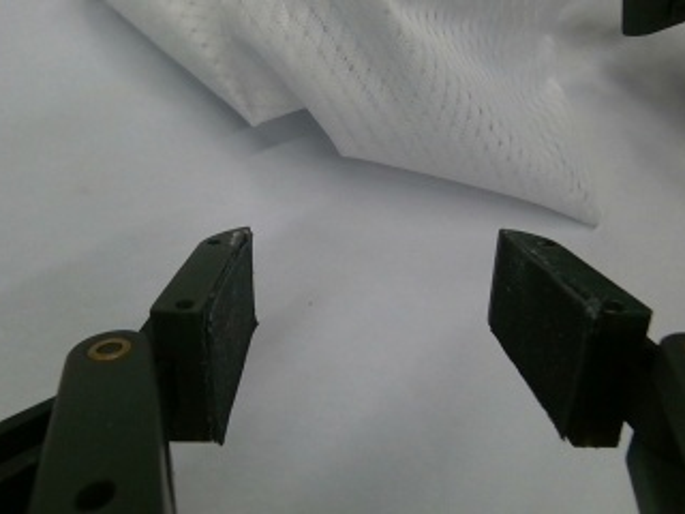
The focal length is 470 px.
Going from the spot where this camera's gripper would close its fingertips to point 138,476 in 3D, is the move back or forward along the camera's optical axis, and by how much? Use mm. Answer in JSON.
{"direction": "back", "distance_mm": 63}

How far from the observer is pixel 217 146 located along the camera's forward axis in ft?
0.557

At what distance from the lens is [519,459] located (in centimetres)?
16.0

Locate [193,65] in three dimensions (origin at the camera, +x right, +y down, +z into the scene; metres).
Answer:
(-0.056, -0.072, 0.172)

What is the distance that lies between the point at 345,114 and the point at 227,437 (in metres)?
0.115

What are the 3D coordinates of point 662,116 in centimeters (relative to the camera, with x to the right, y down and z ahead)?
(19.1, -8.4, 28.2)

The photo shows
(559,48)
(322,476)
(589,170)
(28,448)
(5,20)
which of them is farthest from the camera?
(559,48)

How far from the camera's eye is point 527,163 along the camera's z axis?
0.653 ft

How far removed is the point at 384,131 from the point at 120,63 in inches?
4.00

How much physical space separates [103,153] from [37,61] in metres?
0.043

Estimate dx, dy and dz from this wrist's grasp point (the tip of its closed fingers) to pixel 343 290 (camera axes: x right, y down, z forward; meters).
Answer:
(-0.006, 0.010, 0.052)

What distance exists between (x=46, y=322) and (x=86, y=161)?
0.055m

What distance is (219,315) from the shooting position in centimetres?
7.8

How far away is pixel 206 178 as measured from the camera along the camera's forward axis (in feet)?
0.535

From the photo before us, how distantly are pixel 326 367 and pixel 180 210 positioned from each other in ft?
0.233

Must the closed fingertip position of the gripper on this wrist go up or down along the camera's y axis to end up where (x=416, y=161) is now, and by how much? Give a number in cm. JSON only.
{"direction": "up", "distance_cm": 3.9}

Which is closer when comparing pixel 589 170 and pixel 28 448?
pixel 28 448

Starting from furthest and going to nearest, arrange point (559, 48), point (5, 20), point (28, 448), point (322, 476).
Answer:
point (559, 48) → point (5, 20) → point (322, 476) → point (28, 448)

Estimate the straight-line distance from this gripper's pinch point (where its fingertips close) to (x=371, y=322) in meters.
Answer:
0.055

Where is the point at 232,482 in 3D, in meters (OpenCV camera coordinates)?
(-0.031, 0.063, 0.128)

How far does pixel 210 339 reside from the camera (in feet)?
0.241

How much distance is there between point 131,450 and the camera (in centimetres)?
5.2

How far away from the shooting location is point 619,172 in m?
0.246

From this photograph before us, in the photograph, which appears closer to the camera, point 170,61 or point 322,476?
point 322,476

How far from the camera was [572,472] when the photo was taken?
16.6 cm

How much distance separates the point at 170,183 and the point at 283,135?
0.160ft

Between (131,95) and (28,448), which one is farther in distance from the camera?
(131,95)
